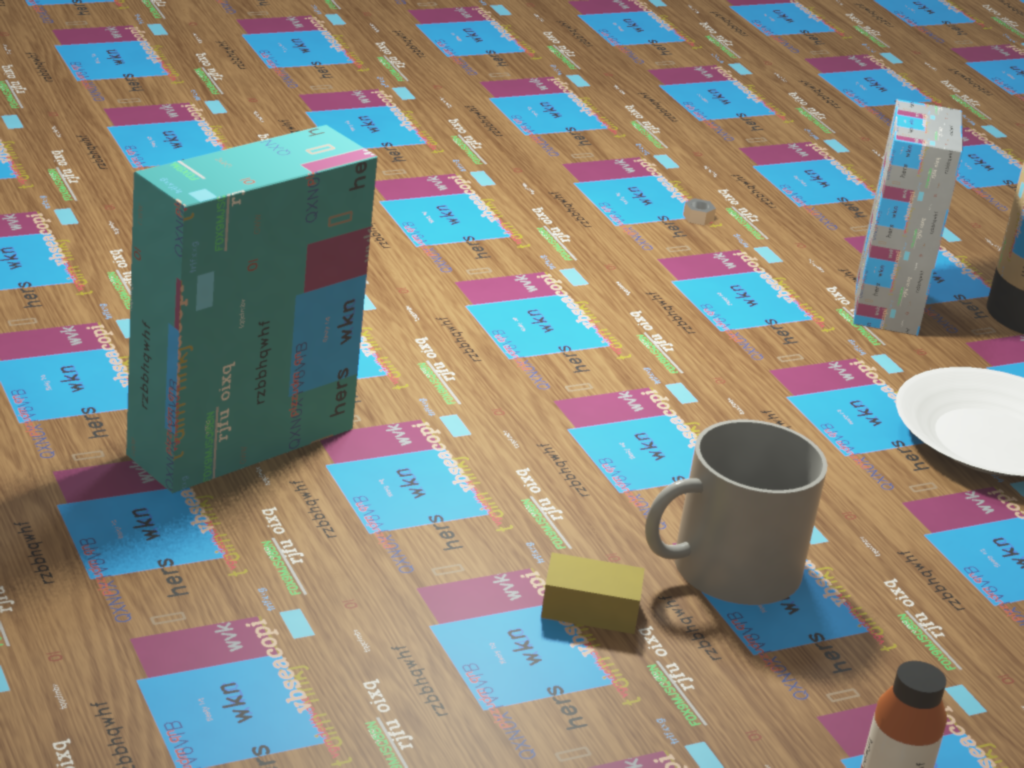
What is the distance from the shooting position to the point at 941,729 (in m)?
1.280

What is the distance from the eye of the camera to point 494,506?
1540 mm

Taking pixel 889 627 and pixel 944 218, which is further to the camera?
pixel 944 218

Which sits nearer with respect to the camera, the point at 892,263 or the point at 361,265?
the point at 361,265

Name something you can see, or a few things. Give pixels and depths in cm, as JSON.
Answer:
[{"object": "box", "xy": [908, 216], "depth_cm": 178.6}, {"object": "block", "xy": [592, 593], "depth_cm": 141.6}]

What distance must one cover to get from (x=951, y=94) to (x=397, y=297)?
82.9cm

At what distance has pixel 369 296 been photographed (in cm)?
178.7

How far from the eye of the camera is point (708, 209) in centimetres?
197.8

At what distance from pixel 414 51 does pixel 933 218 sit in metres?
0.694

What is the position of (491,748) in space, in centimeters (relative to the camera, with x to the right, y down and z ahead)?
(-1.3, 22.5, 131.2)

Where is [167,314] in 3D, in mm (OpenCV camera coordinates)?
(-234, -47, 1443)

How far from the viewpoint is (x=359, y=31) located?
7.514 feet

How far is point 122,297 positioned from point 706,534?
0.559 m

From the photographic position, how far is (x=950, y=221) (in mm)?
2049

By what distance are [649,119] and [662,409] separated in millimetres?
572

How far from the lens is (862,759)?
1320mm

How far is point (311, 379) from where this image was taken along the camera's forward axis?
1550mm

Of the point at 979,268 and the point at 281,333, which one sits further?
the point at 979,268
